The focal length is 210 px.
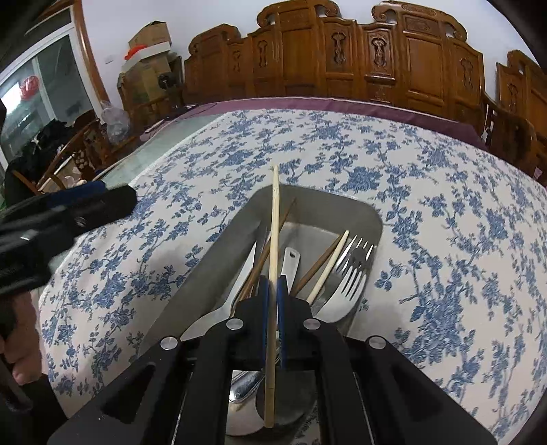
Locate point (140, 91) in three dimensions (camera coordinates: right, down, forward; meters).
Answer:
(-1.083, -1.149, 1.192)

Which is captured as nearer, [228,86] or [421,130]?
[421,130]

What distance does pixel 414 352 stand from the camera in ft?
0.401

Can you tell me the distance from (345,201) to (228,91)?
4.893ft

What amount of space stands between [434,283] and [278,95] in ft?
4.251

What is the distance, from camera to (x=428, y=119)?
0.649 metres

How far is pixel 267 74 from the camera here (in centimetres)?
104.7

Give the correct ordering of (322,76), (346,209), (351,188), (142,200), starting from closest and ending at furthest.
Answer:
(346,209) < (351,188) < (142,200) < (322,76)

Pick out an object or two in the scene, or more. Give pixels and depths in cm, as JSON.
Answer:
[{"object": "white plastic fork", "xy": [349, 284], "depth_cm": 15.0}, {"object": "metal tray", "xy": [328, 209], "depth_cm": 19.9}, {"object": "pale chopstick", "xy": [274, 219], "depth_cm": 14.9}, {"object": "steel fork", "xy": [359, 250], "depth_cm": 18.2}]

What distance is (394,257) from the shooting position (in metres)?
0.186

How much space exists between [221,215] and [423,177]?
0.305 m

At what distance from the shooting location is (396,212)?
0.222 metres

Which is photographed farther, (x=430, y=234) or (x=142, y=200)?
(x=142, y=200)

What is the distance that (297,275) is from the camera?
19.3 cm

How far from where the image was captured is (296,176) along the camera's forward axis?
0.300m

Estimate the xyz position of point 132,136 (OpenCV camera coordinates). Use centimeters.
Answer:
(-113.7, -76.7, 130.4)

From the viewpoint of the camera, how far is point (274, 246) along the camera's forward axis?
138mm

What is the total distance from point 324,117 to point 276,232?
0.434 m
